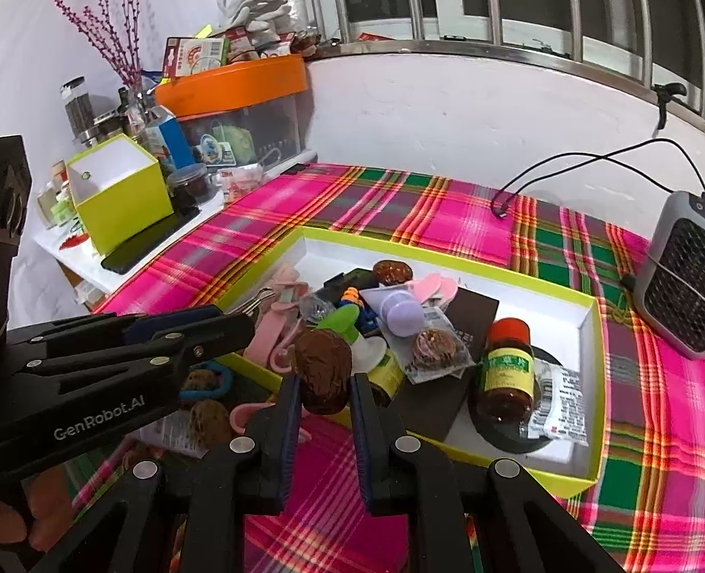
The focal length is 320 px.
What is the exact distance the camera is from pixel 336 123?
1.984 ft

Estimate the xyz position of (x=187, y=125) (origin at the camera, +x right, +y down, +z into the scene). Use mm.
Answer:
(-317, -321, 516)

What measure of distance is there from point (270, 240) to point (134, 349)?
0.898 feet

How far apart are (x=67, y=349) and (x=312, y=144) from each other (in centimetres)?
65.1

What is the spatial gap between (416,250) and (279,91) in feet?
1.346

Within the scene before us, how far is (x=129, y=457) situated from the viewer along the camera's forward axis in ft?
0.487

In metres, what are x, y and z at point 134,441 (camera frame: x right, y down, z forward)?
(-0.159, 0.114, 0.177)

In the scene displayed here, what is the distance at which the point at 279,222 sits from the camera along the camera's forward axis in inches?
15.50

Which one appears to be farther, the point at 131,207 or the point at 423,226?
the point at 131,207

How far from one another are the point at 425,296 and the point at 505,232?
0.636 ft

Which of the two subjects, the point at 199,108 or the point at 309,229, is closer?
the point at 309,229

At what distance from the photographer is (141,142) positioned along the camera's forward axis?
0.561m

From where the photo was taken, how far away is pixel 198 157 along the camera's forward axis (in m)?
0.566

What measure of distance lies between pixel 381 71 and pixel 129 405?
61.7cm

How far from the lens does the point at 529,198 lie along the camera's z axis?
40.3cm

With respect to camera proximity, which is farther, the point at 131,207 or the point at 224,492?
the point at 131,207

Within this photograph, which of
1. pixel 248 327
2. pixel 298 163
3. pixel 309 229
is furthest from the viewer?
pixel 298 163

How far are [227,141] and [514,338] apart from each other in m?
0.547

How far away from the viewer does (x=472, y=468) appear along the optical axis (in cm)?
7.1

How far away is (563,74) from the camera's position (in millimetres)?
352

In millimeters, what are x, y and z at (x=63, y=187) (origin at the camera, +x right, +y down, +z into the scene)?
(-801, -294, 600)

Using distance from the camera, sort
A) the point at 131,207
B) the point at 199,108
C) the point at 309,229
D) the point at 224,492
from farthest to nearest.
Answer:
the point at 199,108 > the point at 131,207 > the point at 309,229 > the point at 224,492

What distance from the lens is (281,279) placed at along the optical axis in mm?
277
